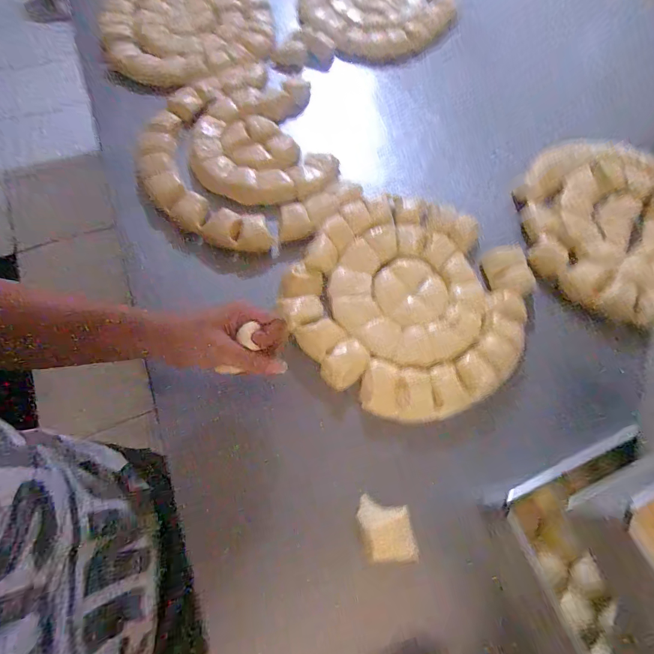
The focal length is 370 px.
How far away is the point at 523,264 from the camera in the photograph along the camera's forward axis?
1.447 ft

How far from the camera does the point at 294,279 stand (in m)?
0.43

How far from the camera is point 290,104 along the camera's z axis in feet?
1.83

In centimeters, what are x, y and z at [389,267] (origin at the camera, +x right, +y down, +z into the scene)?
(7.5, -7.1, 44.2)

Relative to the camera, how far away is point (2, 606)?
0.18 m

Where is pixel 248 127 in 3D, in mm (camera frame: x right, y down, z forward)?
(-111, -281, 512)

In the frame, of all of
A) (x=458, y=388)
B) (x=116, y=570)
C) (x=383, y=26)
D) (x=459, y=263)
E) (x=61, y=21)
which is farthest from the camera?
(x=383, y=26)

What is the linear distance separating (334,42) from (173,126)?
0.995 ft

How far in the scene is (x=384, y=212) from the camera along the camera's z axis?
46.2 cm

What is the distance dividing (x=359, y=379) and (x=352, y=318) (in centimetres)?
7.0

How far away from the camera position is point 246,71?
556mm

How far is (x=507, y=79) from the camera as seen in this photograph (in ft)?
2.46

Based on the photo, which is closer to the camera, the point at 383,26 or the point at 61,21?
the point at 61,21

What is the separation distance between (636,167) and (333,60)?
1.589 ft

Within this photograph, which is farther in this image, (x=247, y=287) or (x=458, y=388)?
(x=247, y=287)

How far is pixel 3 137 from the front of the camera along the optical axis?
51.5 centimetres

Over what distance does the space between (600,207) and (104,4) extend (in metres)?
0.85

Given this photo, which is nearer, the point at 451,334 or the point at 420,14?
the point at 451,334

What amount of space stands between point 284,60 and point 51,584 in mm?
707

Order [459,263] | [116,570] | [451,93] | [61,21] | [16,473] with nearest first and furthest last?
[16,473] < [116,570] < [459,263] < [61,21] < [451,93]

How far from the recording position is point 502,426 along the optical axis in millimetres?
371

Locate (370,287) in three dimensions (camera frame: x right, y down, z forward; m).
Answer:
(0.051, -0.047, 0.431)

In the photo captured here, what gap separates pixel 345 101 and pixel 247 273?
0.45 metres
